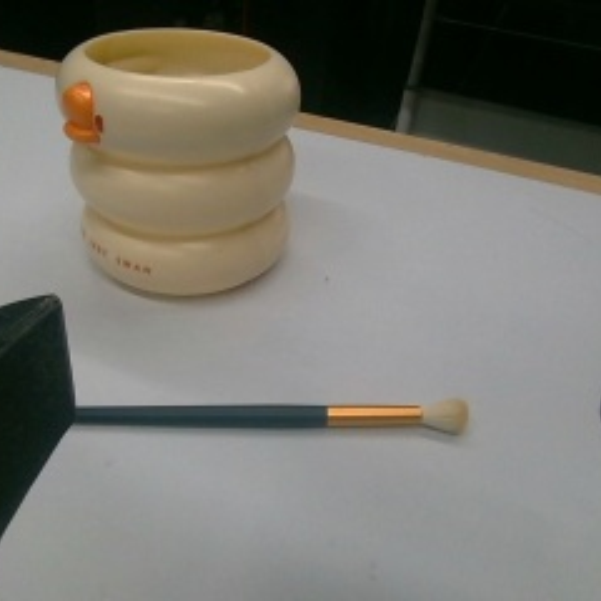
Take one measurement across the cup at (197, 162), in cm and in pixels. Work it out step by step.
True size ~ 9.5 cm
Edges: (71, 162), (294, 162)
Apparent size = 294 - 71 = 223 px
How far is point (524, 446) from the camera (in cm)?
20.1
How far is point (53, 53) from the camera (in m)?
1.473
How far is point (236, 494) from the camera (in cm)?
17.8
